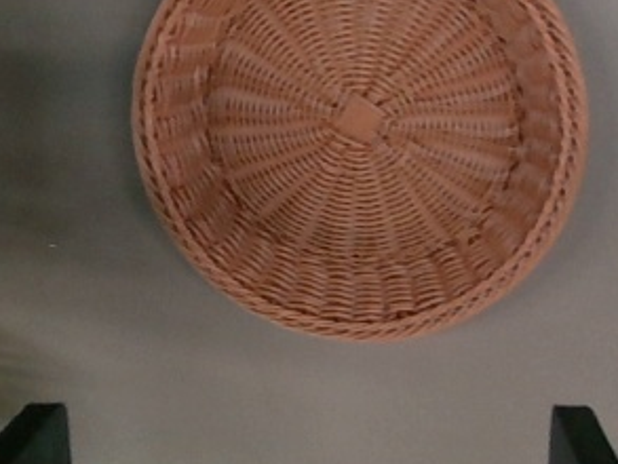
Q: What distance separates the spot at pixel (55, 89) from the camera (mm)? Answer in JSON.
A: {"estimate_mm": 607}
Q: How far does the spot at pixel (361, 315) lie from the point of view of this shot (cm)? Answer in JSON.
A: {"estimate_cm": 57.3}
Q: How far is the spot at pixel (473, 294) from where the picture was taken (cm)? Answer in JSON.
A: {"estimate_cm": 54.3}
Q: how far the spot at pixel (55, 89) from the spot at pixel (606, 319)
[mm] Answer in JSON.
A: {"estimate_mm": 437}
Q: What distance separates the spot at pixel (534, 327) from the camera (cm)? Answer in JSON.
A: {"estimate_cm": 60.6}
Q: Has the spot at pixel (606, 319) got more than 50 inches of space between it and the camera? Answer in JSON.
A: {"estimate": false}
